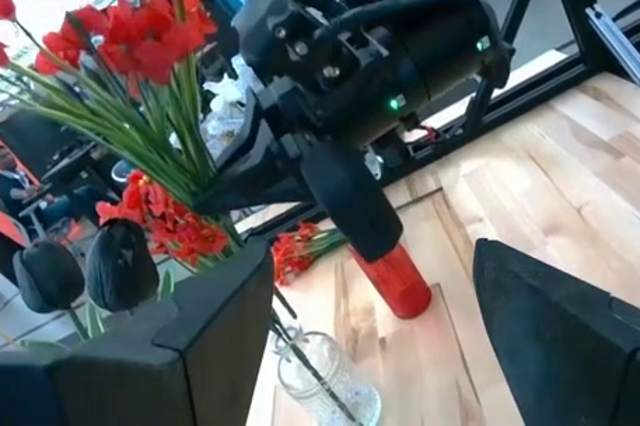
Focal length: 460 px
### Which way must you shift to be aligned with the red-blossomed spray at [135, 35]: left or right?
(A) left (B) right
A

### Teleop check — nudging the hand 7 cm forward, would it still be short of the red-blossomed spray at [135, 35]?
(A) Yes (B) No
A

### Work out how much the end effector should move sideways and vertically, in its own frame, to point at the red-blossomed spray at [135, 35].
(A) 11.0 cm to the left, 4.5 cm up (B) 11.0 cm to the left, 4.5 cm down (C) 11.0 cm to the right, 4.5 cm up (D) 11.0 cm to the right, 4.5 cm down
A

